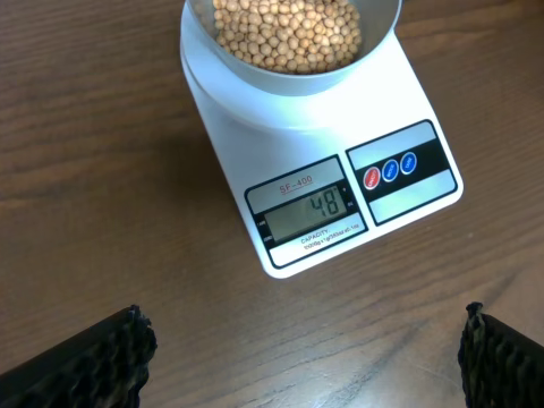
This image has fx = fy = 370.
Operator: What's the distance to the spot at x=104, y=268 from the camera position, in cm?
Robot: 24.8 centimeters
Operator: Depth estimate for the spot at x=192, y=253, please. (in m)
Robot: 0.251 meters
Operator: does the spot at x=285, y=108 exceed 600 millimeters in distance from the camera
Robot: no
